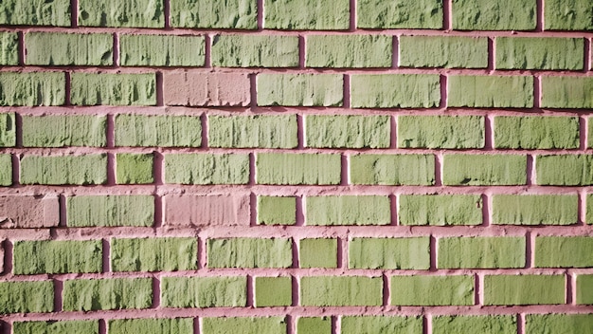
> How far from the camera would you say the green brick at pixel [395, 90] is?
Approx. 1.68 meters.
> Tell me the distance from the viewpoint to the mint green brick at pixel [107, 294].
Approx. 1.66 meters.
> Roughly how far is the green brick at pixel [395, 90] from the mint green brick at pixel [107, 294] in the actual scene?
Approx. 0.87 meters.
